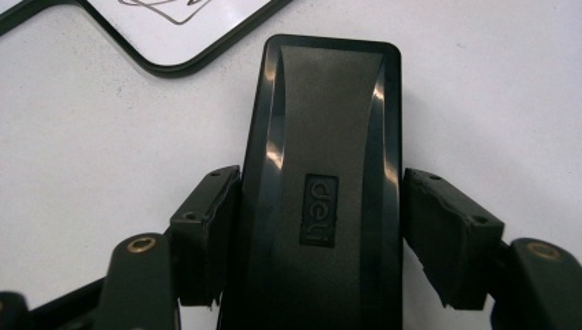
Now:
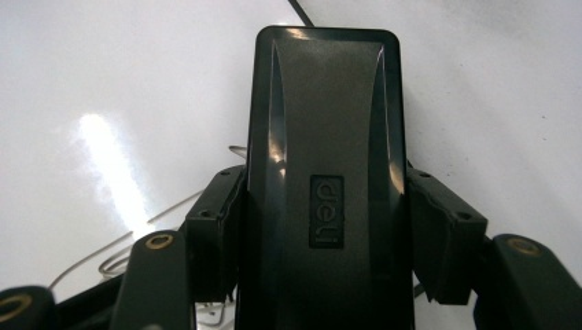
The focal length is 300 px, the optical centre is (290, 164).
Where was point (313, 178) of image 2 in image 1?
moved
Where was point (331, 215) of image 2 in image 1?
moved
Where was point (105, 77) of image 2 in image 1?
out of view
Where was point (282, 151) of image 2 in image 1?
moved
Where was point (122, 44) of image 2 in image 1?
out of view
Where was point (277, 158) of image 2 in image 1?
moved
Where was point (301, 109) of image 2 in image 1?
moved
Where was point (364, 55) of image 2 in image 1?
moved
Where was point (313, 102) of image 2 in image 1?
moved
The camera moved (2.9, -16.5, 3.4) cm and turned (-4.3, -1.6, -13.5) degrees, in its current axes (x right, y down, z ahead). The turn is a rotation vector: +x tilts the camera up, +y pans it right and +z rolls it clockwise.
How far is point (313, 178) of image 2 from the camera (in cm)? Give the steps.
Same point in image 1: it moved, so can't triangulate
Estimated depth ≈ 7.9 cm
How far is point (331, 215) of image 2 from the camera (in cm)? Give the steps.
Same point in image 1: it moved, so can't triangulate
Estimated depth ≈ 7.6 cm
